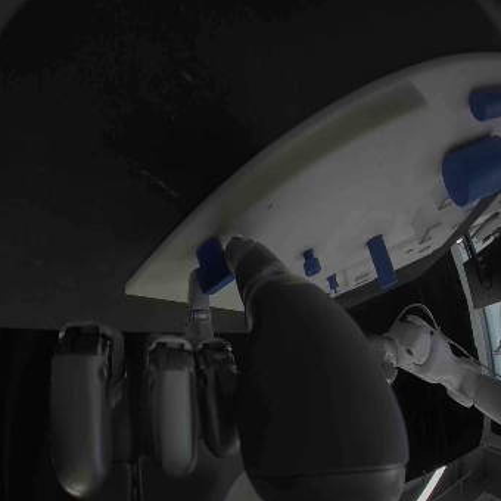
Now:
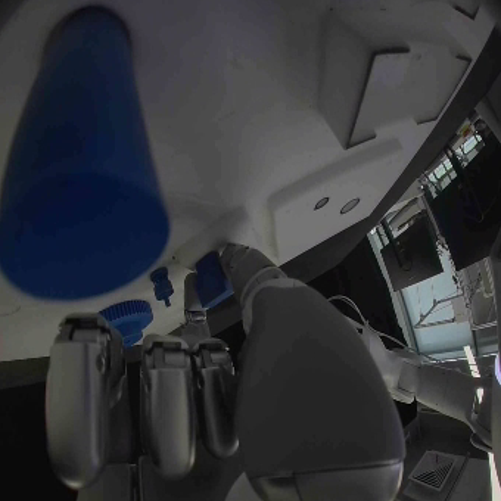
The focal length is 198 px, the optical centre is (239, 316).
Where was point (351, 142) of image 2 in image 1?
[421, 242]
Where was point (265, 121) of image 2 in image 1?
[393, 233]
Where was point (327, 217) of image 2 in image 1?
[411, 254]
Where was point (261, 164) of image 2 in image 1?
[387, 241]
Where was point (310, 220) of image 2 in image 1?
[402, 257]
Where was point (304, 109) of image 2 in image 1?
[406, 227]
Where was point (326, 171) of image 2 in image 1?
[412, 239]
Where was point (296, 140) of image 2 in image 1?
[401, 234]
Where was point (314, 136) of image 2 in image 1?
[408, 231]
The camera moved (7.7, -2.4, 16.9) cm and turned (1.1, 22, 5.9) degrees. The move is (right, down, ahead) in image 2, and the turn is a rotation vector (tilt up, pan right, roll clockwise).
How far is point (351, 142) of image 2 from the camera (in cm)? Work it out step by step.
In image 1: (421, 242)
Lens distortion: too large to triangulate
Estimated depth ~ 6.2 cm
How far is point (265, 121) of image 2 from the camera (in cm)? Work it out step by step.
In image 1: (393, 233)
Lens distortion: too large to triangulate
Estimated depth ~ 6.5 cm
